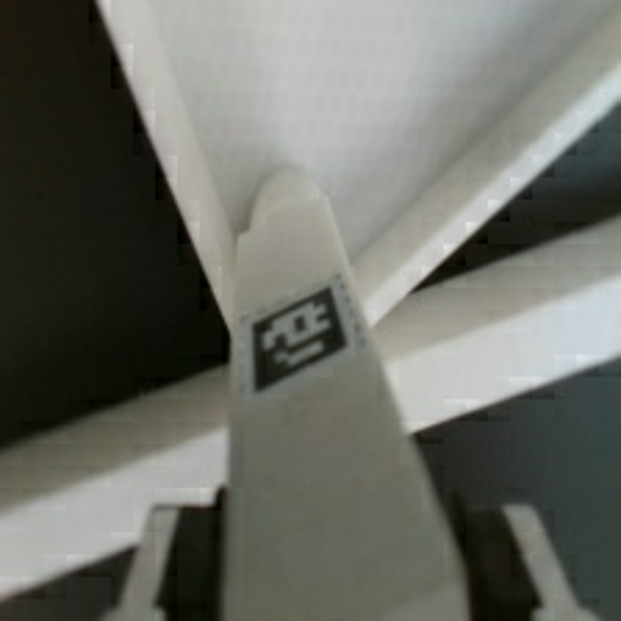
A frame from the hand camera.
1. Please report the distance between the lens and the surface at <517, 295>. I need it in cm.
17.7 centimeters
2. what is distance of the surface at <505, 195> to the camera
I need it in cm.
17.6 centimeters
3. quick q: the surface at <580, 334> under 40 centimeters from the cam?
yes
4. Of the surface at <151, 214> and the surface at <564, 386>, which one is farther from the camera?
the surface at <564, 386>
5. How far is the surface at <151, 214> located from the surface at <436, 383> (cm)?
12.1 centimeters
